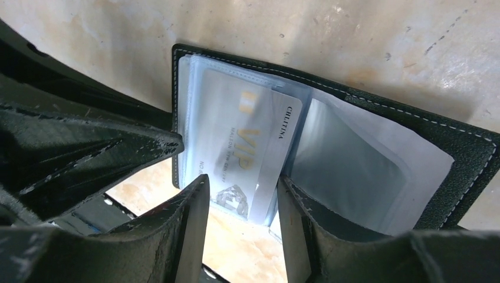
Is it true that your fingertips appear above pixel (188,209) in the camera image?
yes
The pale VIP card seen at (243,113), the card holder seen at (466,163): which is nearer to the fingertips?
the pale VIP card
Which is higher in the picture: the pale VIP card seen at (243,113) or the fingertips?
the pale VIP card seen at (243,113)
